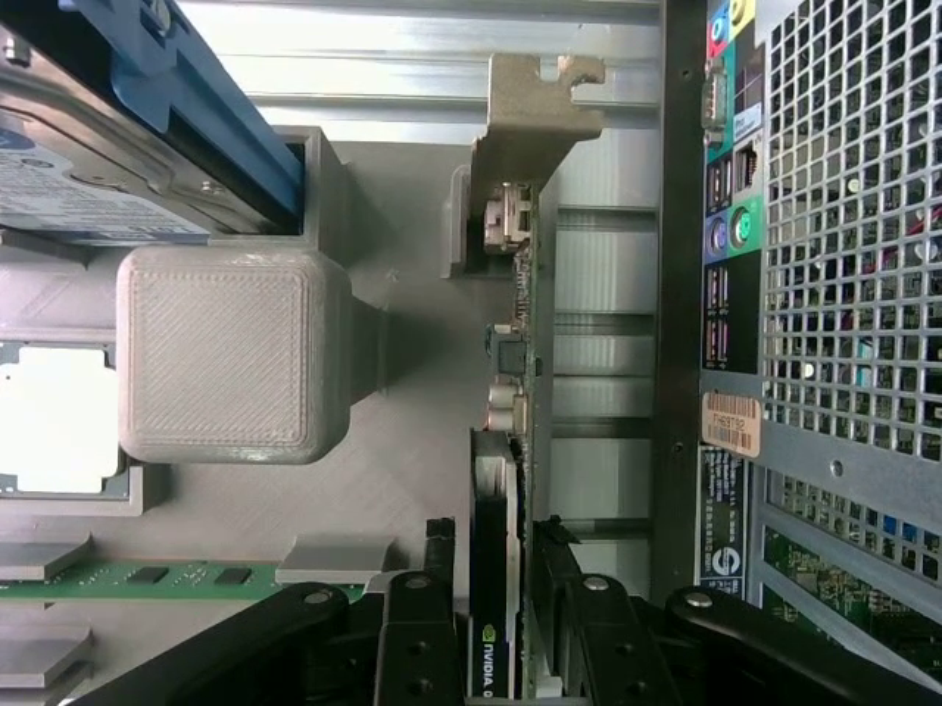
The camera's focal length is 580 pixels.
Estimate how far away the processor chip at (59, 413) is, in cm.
20.0
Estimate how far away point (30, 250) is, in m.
0.183
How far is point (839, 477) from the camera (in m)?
0.134
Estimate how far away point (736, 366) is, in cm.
18.2
